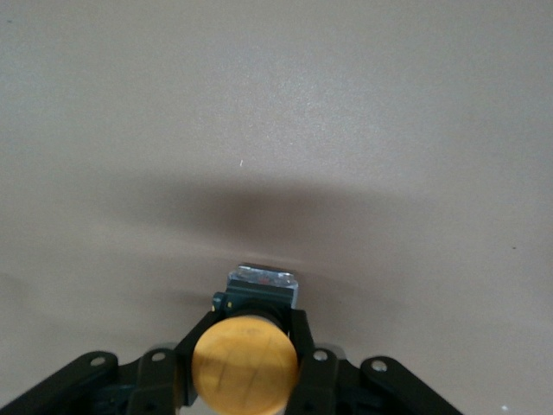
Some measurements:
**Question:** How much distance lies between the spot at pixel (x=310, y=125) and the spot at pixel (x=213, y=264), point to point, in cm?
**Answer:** 10.2cm.

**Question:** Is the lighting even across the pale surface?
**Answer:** No, a soft dark shadow falls across the middle of it.

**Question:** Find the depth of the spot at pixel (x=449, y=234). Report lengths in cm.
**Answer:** 20.0cm.

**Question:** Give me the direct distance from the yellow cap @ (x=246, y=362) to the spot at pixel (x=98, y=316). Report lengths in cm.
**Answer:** 14.2cm.

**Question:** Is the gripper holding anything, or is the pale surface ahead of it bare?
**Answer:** Unclear, a yellow disc hides part of it

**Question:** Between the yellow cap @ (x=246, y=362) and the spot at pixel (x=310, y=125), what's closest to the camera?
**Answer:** The yellow cap @ (x=246, y=362).

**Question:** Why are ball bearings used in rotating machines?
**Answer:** They reduce friction between moving parts so that shafts can turn smoothly.

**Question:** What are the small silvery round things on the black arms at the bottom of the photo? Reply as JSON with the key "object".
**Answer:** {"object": "screw or bolt heads"}

